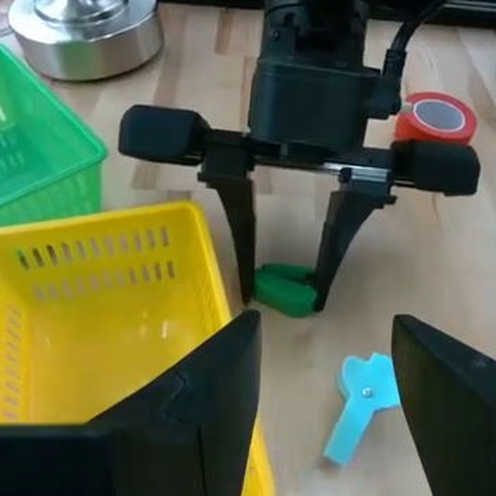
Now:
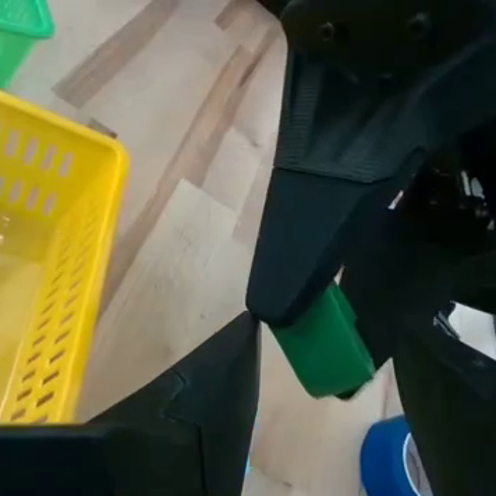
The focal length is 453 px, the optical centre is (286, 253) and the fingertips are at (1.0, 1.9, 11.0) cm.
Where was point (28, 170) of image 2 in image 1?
[145, 254]
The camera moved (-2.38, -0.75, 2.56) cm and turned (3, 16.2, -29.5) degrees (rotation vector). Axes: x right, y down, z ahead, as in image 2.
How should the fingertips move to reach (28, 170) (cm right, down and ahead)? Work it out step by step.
In image 1: (145, 254)
Lens distortion: small
With the camera's turn undone = (145, 254) rotated by (-3, -16.2, 29.5) degrees = (8, 164)
Parallax in x = 8 - 28 = -20 px
Pixels from centre = 8 - 286 = -278 px
Depth = (focal length × move right - pixels from centre × move ahead) / parallax = (453 × (-2.38) - (-278) × 2.56) / (-20) = (-1078.14 - (-711.68)) / (-20) = -366.46 / (-20) = 18.3 cm
Right of the camera = (x - centre x) × depth / focal length = (28 - 286) × 18.3 / 453 = -10.4 cm
Down from the camera = (y - centre y) × depth / focal length = (170 - 253) × 18.3 / 453 = -3.4 cm
From the fingertips = (right, down, depth) - fingertips = (-10.4, -3.4, 18.3) - (1.0, 1.9, 11.0) = (-11.4, -5.3, 7.3) cm
Would the fingertips close on that exact spot? no
